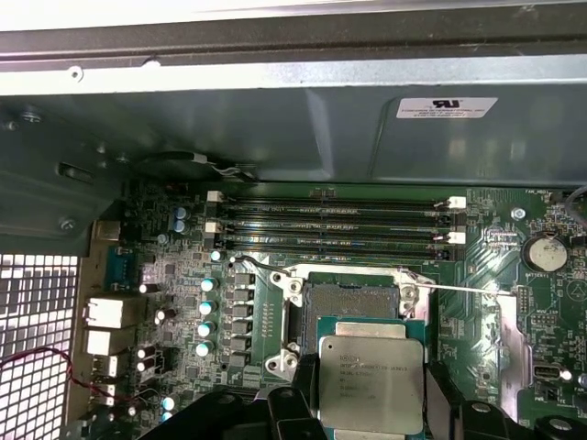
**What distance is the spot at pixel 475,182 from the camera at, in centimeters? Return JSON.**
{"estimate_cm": 21.9}

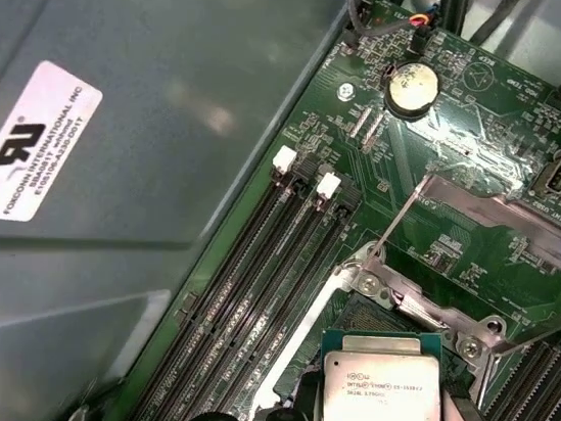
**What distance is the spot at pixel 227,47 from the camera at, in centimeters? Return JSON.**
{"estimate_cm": 11.1}

